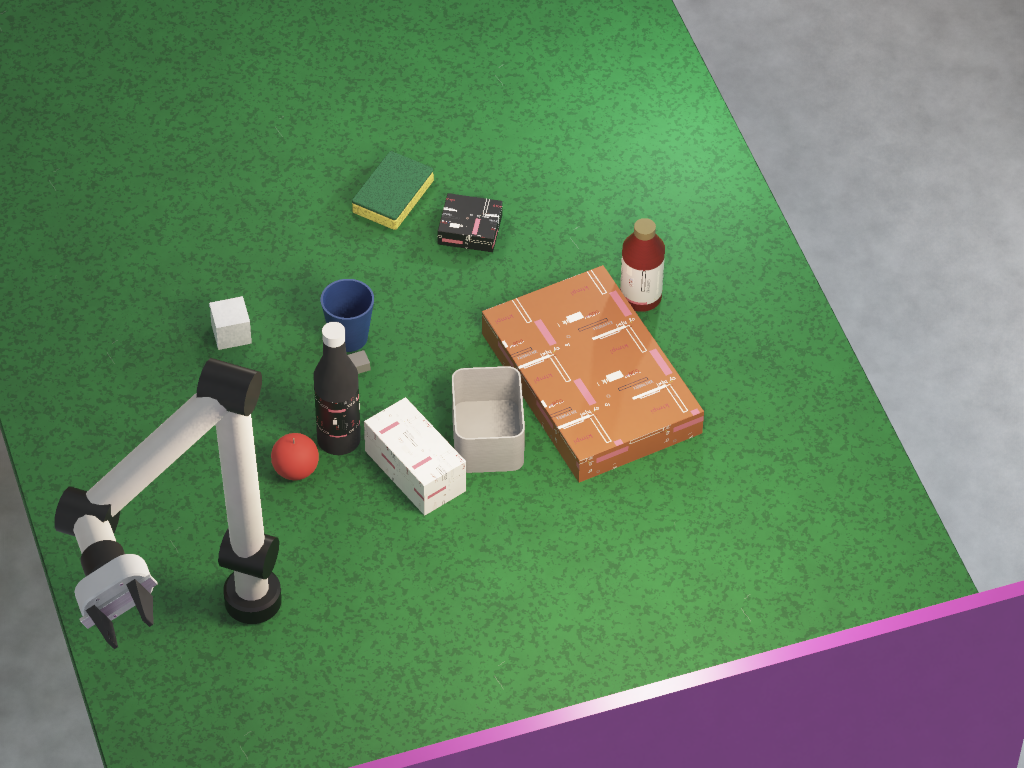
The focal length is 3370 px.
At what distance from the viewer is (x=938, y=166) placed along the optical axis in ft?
20.44

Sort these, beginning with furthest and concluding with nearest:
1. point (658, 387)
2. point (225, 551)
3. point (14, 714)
point (14, 714), point (658, 387), point (225, 551)

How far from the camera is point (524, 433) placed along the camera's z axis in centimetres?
457.3

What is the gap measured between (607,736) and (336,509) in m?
0.61

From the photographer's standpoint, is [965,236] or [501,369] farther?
[965,236]

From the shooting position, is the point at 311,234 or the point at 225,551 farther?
the point at 311,234

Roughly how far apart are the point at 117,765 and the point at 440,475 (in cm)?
58.7

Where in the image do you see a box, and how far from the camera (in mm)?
[470, 222], 4854 mm

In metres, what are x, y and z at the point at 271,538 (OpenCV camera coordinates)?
(-0.311, 0.200, 4.363)

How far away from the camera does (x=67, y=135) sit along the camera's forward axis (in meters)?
5.00

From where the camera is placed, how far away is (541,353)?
184.11 inches

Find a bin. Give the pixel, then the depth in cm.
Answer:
[488,418], 466.3 cm

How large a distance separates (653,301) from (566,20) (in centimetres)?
59.0

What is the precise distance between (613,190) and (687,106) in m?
0.20

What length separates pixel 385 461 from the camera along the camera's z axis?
458.3 cm

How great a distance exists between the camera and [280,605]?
4459mm

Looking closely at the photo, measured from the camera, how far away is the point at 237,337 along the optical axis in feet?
15.52

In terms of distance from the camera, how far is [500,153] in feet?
16.34

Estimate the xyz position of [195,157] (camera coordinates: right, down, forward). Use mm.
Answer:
(-467, -334, 4972)
